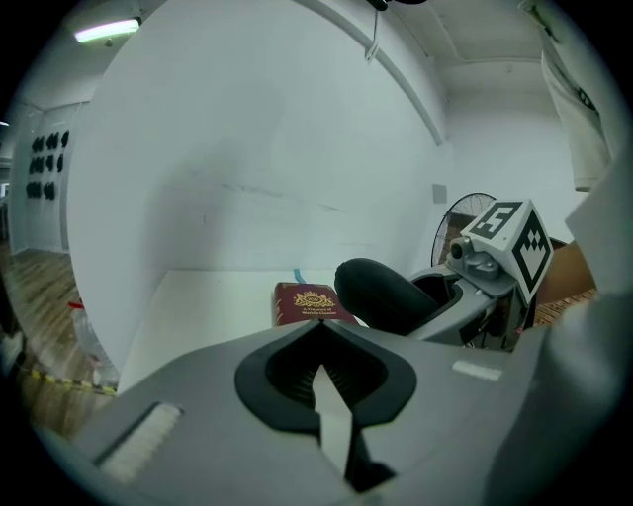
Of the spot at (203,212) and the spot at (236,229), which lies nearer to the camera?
The spot at (203,212)
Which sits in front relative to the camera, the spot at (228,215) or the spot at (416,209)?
The spot at (228,215)
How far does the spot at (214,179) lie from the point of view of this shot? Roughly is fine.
About 36 cm
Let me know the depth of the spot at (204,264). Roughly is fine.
About 41 cm
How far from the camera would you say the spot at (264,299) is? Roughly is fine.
About 37 cm
